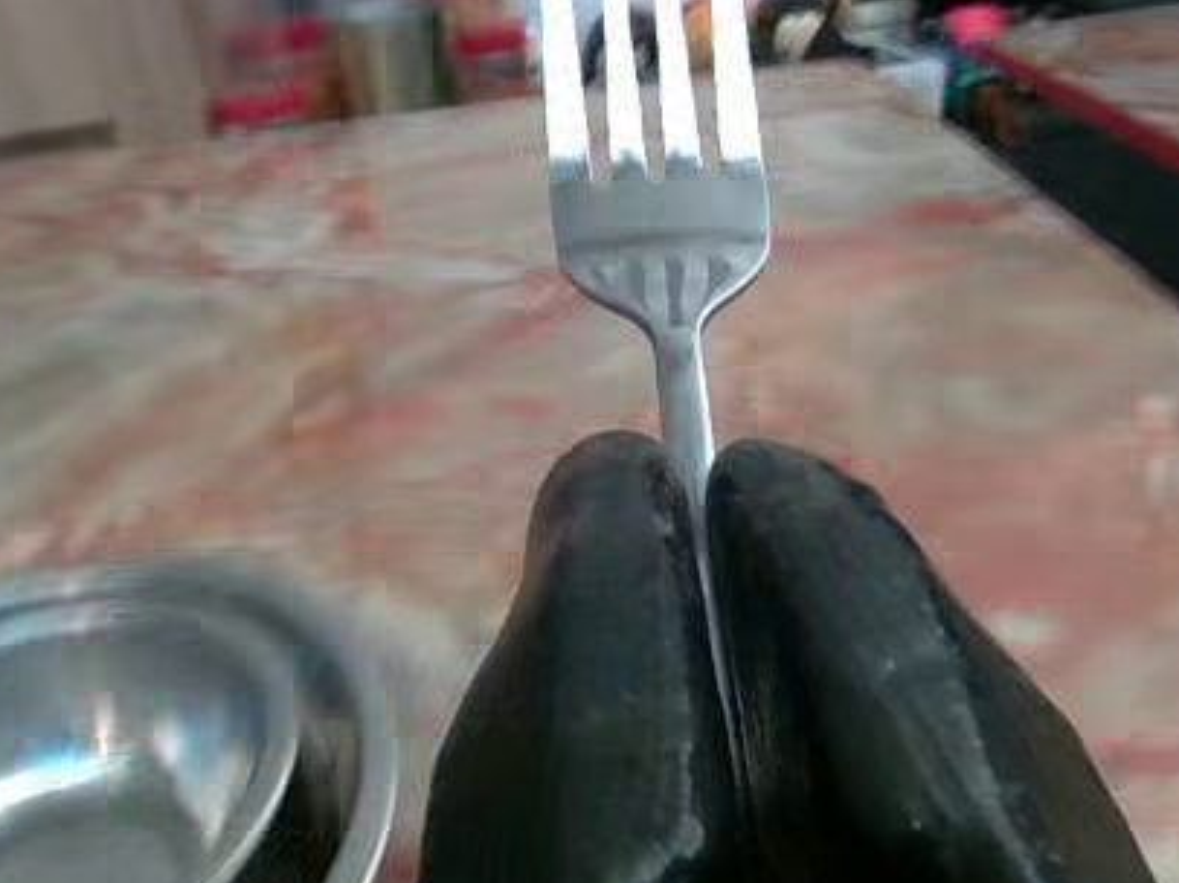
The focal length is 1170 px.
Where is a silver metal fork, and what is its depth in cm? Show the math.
Pixel: (666, 245)
Edge pixels: (552, 214), (765, 187)
Size in pixels = √((765 - 552)² + (214 - 187)²) = 215 px
Real size ≈ 2.3 cm
Depth = focal length · real size / size in pixels = 1170 · 2.3 / 215 = 12.5 cm
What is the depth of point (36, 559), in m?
0.328
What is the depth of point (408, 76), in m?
0.989
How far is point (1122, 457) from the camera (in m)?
0.317
